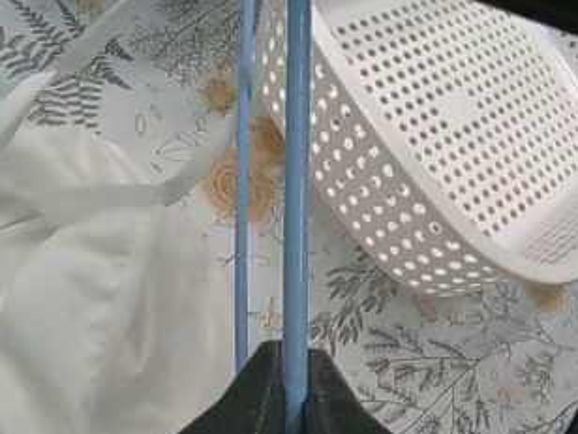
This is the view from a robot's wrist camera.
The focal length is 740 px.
Question: What's the range from the camera to point (8, 267)? No need to be exact.
Answer: 304 mm

Question: What's the depth of point (573, 344) in this frame? No need to be exact.
Answer: 466 mm

Question: Say which is more distant from the camera: point (126, 23) or point (486, 72).
Answer: point (486, 72)

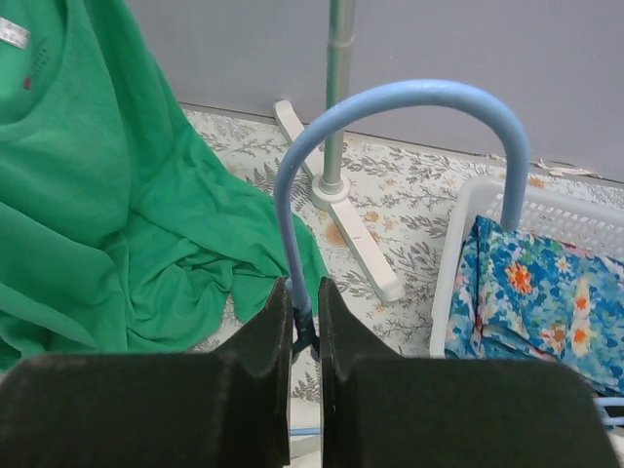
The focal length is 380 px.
Question: What's the range from the camera to point (489, 88)? No need to be exact.
Answer: 542 mm

Question: What's the depth of point (453, 273) in this frame? No need to be exact.
Answer: 406 mm

Question: Say which is more distant from the camera: point (379, 131) or point (10, 361).
Answer: point (379, 131)

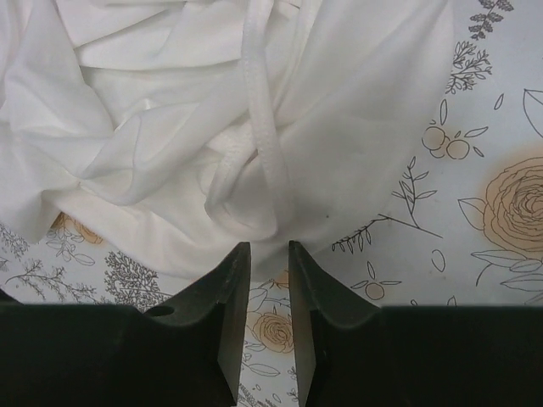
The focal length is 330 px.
Question: What's the range from the camera to point (10, 106)? No need to be exact.
Answer: 173 mm

Question: What's the depth of point (218, 160) in this frame? No need to be exact.
Answer: 139 mm

